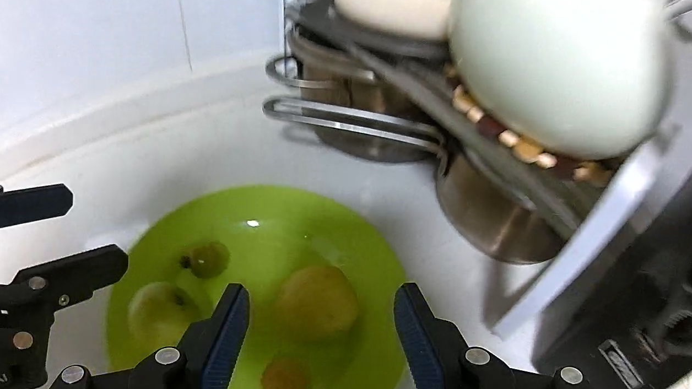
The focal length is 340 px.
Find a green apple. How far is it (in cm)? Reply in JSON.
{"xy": [160, 313], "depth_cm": 17.9}
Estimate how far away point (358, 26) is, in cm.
27.7
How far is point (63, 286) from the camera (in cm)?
9.7
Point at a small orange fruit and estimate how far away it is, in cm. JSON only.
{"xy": [285, 378], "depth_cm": 17.9}
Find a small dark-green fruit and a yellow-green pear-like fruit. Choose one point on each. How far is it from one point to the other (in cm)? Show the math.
Small dark-green fruit: pixel (208, 258), depth ≈ 23.5 cm
Yellow-green pear-like fruit: pixel (317, 302), depth ≈ 19.2 cm
Offset across the image ≈ 8.2 cm
Depth offset = 23.5 − 19.2 = 4.3 cm
Straight-line distance = √(offset across the image² + depth offset²) = √(8.2² + 4.3²) = 9.3 cm
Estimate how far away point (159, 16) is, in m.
0.328
